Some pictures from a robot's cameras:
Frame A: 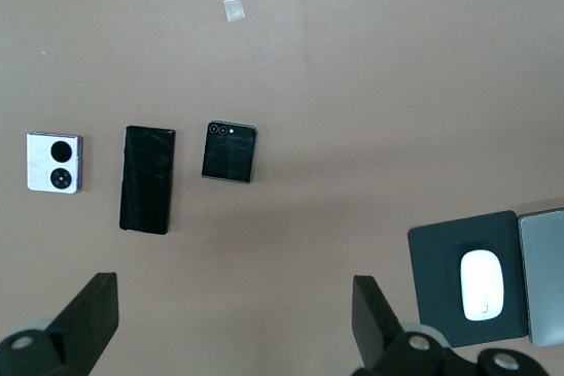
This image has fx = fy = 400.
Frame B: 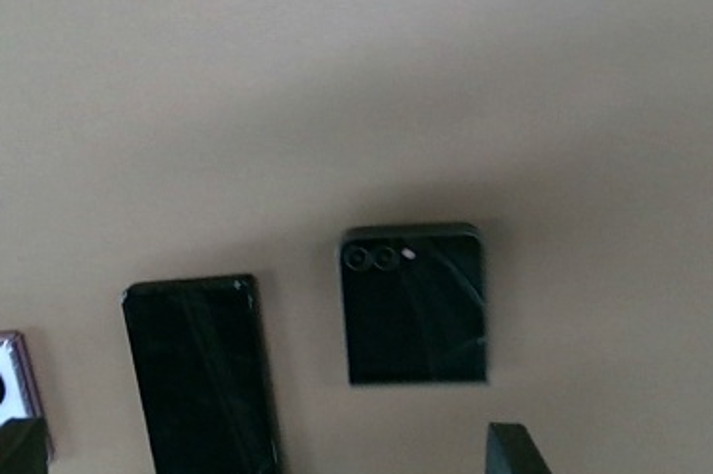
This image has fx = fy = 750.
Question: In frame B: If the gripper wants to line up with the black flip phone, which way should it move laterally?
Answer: left

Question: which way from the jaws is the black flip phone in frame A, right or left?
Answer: left

